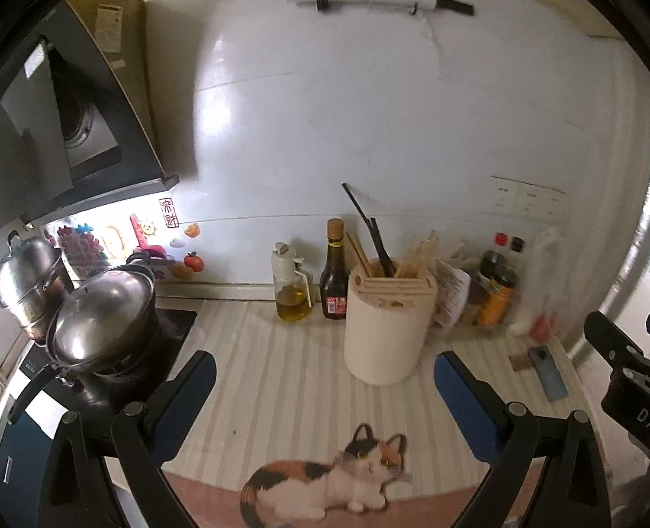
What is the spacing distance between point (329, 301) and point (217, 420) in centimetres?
32.0

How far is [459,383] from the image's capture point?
8.6 centimetres

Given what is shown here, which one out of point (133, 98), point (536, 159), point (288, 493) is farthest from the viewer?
point (536, 159)

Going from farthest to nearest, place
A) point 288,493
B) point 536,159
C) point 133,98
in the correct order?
1. point 536,159
2. point 133,98
3. point 288,493

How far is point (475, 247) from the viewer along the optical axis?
525 millimetres

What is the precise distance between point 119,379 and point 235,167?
19.95 inches

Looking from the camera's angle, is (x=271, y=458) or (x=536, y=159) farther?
(x=536, y=159)

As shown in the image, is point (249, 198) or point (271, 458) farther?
point (249, 198)

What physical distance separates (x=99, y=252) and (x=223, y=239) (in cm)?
45.4

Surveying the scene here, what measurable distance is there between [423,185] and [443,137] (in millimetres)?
102

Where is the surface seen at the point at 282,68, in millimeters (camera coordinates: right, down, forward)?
(-69, -327, 350)

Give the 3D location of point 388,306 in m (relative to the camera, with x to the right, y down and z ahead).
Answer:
(0.084, 0.056, 0.344)

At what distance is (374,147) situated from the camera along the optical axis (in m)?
0.431

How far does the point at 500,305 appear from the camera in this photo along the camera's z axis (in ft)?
1.470

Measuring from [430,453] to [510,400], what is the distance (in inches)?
7.84

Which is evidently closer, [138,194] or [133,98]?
[133,98]

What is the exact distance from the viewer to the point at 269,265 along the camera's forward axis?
58.9cm

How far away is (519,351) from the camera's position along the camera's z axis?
0.454 metres

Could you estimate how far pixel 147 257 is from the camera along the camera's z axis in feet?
1.807

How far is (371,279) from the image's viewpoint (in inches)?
15.46

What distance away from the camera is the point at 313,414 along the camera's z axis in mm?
394

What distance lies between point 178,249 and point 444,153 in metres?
0.612

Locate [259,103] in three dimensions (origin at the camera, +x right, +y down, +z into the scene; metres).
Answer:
(-0.112, -0.277, 0.389)
